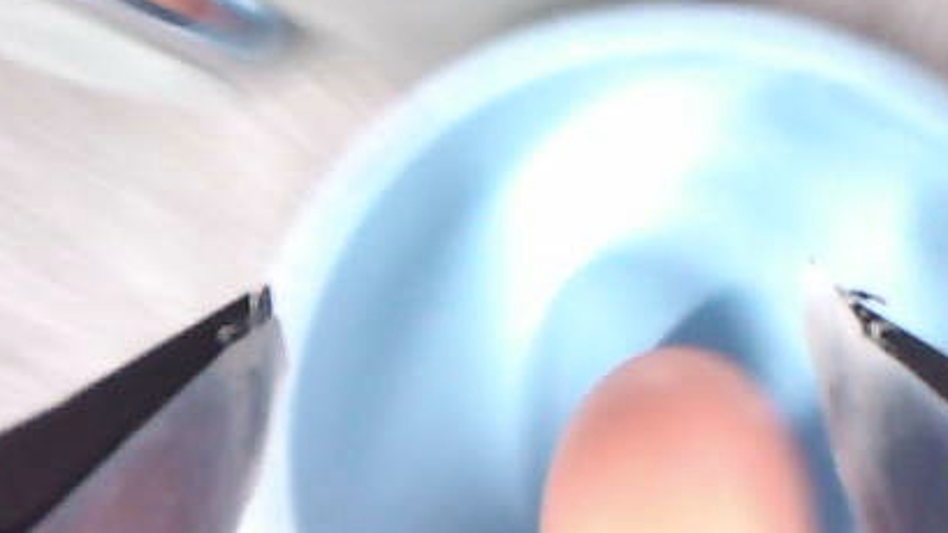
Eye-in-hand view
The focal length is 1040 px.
### From the fingertips, how would one move along the gripper's axes to arrive at the egg at <687, 499>?
(A) right: 20mm / down: 37mm / forward: 9mm (B) left: 20mm / down: 37mm / forward: 9mm (C) right: 20mm / up: 37mm / forward: 9mm (D) left: 20mm / up: 37mm / forward: 9mm
(A)

### How far must the end effector move forward until its tips are level with the plate at <487, 256>?
(A) 17mm (B) 38mm
(B)

### What's the lateral misalignment of the plate at <487, 256> relative to the jaws, in millimetres?
left: 10mm

